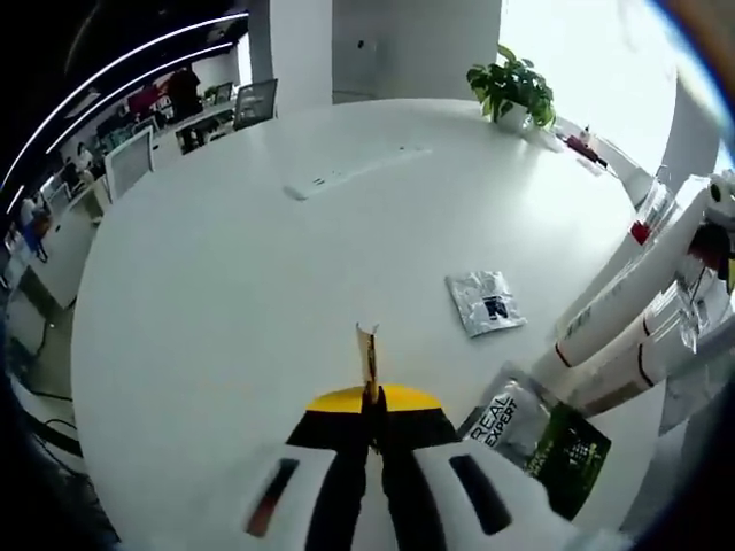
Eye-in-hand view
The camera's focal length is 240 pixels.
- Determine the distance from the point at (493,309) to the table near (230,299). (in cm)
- 23.3 centimeters
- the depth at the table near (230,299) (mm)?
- About 194 millimeters from the camera.
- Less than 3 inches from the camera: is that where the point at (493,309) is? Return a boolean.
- False
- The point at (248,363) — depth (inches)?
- The point at (248,363) sits about 6.2 inches away.
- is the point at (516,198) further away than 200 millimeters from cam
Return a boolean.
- True
